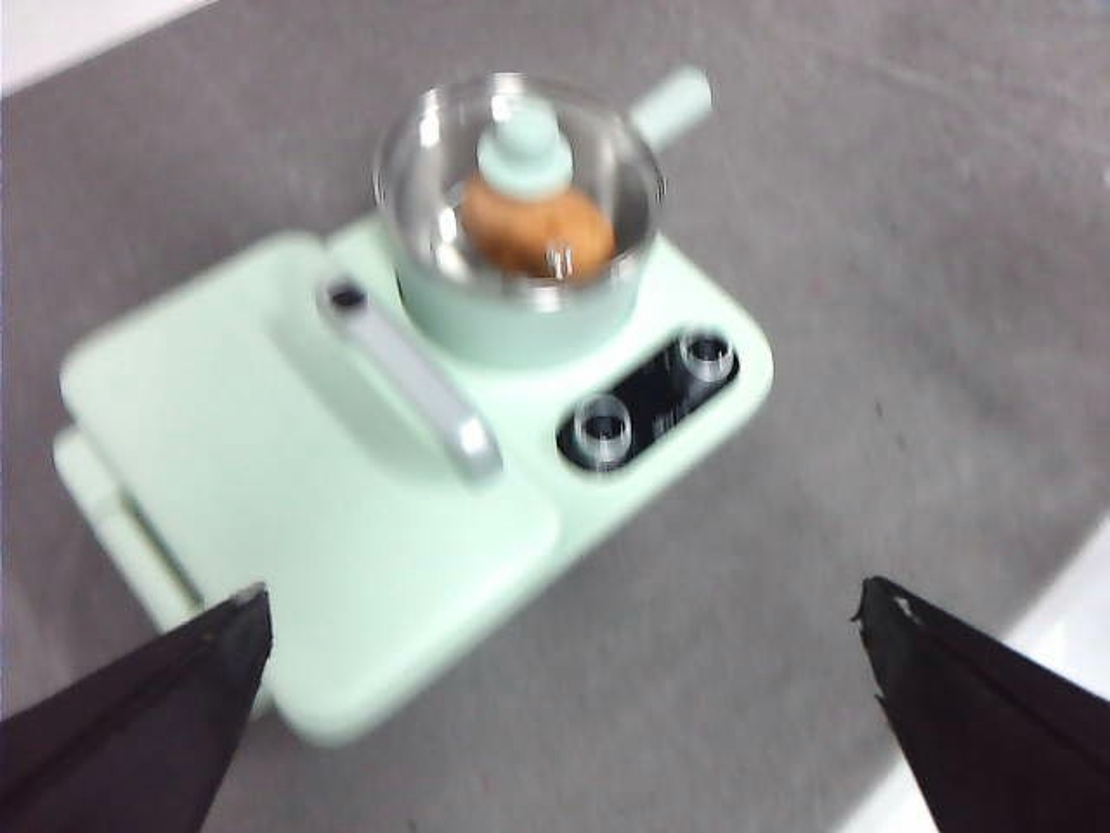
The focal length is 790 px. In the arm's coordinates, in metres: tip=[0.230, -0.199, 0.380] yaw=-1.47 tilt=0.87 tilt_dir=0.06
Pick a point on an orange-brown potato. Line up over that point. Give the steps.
Orange-brown potato: pixel (510, 229)
Spot straight below the gripper: (545, 793)
Error right in the image ~ -0.023 m
Error up in the image ~ 0.264 m
Image right, in the arm's axes = (cos(yaw), sin(yaw)) = (cos(-1.47), sin(-1.47)) = (0.101, -0.995)
Image up, in the arm's axes = (-sin(yaw), cos(yaw)) = (0.995, 0.101)
Move = error right * image right + error up * image up = -0.023 * (0.101, -0.995) + 0.264 * (0.995, 0.101) = (0.260, 0.050) m
Goal = tip + move = (0.230, -0.199) + (0.260, 0.050) = (0.490, -0.149) m
Distance to move = sqrt(0.260**2 + 0.050**2) = 0.265 m
Lined up to begin with (within 0.02 m)? 0.265 >= 0.02, so no
